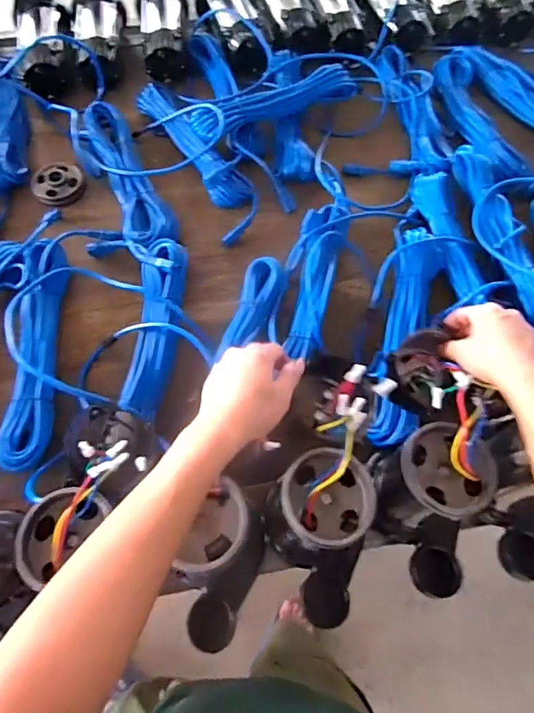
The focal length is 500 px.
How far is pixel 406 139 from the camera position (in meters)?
0.923

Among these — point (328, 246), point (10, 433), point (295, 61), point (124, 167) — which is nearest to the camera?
point (10, 433)

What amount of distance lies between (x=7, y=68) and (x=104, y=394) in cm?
71.3

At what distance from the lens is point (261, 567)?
665 mm

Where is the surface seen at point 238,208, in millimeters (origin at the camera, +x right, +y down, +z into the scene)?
(-53, -278, 903)

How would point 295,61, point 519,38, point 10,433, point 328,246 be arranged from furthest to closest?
1. point 519,38
2. point 295,61
3. point 328,246
4. point 10,433

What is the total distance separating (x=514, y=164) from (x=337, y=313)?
46.2cm

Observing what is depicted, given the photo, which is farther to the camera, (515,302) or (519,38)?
(519,38)

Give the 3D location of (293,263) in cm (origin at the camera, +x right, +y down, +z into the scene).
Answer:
(4.3, -15.4, 80.4)

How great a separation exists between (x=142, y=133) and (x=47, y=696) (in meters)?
0.897

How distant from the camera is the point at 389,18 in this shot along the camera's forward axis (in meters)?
1.020

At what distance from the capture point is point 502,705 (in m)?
1.442

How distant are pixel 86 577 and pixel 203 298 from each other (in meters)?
0.541

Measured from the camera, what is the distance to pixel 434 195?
0.866 metres

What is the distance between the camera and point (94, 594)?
0.341 metres

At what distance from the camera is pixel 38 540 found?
51.4cm

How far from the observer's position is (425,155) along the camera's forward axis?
0.922 m

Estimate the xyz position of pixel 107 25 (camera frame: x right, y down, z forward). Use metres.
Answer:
(-0.352, -0.731, 0.999)

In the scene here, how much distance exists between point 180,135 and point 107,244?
0.273 metres

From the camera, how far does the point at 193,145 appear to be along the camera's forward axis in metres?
0.882

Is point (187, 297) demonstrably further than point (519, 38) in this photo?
No

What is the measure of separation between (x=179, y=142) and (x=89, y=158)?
0.171 meters

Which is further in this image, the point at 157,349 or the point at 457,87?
the point at 457,87
